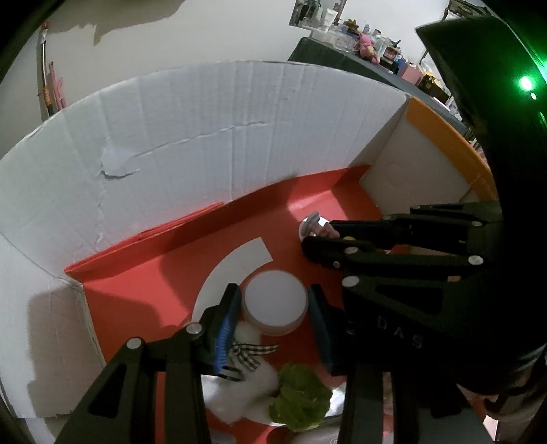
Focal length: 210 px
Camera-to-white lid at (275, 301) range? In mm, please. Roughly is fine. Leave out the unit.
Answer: 115
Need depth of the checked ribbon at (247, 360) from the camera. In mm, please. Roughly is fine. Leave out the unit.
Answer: 99
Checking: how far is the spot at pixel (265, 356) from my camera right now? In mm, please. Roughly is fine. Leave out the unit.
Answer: 112
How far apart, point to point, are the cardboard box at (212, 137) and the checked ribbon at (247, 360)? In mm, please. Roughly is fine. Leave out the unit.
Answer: 115
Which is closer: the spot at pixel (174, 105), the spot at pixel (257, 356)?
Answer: spot at pixel (174, 105)
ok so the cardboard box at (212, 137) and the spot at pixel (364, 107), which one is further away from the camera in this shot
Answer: spot at pixel (364, 107)
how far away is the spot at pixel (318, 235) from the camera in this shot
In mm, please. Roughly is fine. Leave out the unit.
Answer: 142
